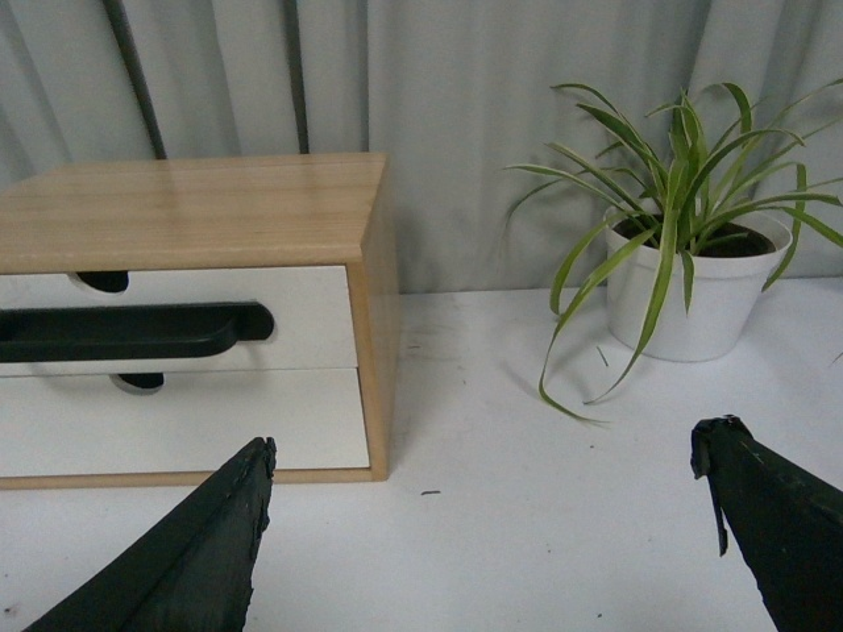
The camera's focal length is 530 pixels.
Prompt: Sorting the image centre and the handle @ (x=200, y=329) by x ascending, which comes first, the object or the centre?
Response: the object

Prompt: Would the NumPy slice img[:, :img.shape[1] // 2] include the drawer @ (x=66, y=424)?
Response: yes

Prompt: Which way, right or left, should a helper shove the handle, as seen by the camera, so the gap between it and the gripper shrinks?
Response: right

